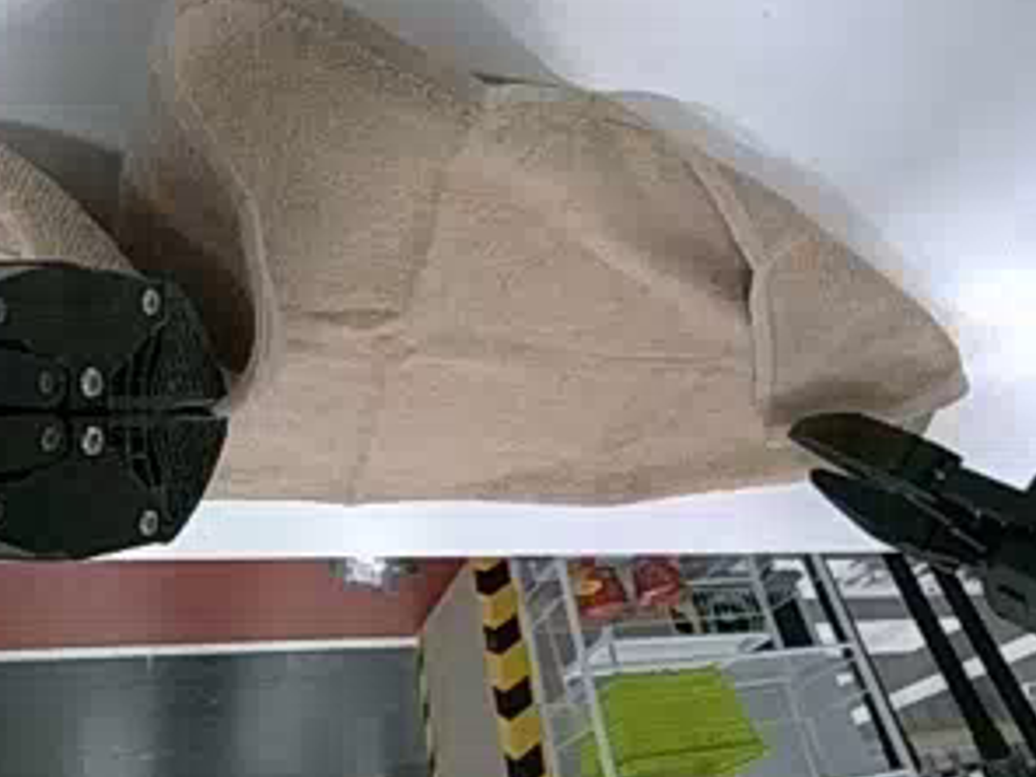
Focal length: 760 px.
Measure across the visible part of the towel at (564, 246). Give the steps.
Real size ≈ 34.3 cm
Edges: (124, 246), (845, 246)
Size in pixels = 845 - 124 = 721 px
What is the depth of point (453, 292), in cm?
37.9
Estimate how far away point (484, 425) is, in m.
0.476
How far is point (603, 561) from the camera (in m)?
1.789
